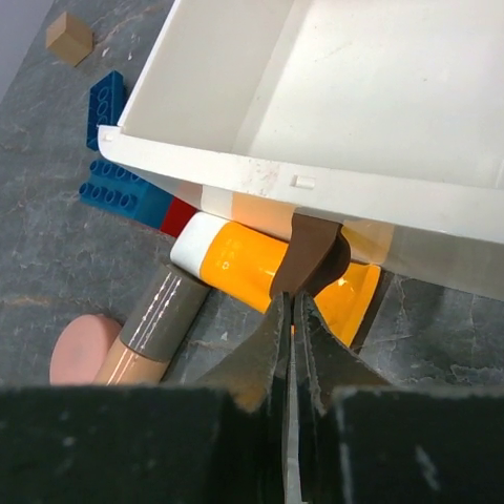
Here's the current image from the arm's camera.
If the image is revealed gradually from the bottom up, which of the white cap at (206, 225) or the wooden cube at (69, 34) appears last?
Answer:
the wooden cube
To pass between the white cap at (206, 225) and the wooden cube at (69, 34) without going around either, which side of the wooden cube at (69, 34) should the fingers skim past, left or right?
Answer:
right
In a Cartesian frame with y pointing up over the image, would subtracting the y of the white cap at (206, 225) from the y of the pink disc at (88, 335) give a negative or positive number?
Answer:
negative
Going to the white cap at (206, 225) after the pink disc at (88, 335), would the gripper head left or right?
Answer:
right
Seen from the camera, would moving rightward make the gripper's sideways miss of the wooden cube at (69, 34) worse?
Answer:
yes
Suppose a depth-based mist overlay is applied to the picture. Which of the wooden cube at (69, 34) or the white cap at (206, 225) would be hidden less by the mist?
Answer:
the white cap
